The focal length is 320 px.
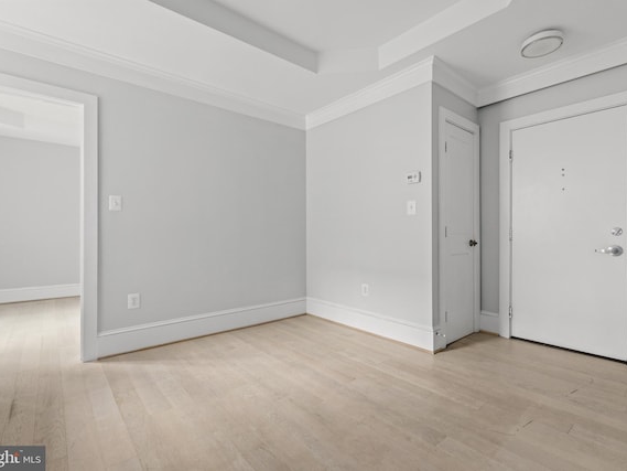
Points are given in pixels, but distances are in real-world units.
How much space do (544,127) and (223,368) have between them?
3543 millimetres

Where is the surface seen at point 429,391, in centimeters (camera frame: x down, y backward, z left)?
(105, -214, -78)

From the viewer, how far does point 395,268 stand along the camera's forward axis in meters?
3.18

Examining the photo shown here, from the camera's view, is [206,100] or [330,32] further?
[206,100]

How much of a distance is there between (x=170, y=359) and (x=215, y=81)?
2597 mm

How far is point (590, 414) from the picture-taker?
6.02 feet

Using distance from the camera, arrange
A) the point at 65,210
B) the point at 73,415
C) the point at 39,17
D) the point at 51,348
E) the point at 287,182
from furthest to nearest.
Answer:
the point at 65,210 > the point at 287,182 > the point at 51,348 > the point at 39,17 > the point at 73,415

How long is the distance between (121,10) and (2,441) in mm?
2598

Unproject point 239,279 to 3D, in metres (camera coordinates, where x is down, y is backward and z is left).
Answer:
(0.49, -3.61, 0.82)

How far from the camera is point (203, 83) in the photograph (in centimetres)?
321

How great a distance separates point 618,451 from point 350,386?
1.41 metres

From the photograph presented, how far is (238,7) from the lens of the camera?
2.40 m

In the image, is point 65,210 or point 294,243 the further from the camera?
point 65,210

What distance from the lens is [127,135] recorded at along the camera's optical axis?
9.43 ft

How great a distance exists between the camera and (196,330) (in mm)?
3277

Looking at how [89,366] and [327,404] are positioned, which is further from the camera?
[89,366]

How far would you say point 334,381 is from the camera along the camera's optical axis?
2319mm

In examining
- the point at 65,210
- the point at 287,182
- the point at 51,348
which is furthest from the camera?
the point at 65,210

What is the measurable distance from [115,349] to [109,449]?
1410 millimetres

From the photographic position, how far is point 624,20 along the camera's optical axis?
7.21ft

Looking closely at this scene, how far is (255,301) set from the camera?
3.73 meters

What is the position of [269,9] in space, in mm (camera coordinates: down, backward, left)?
(-1697, -2422, 327)

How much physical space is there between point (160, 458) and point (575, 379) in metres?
2.71
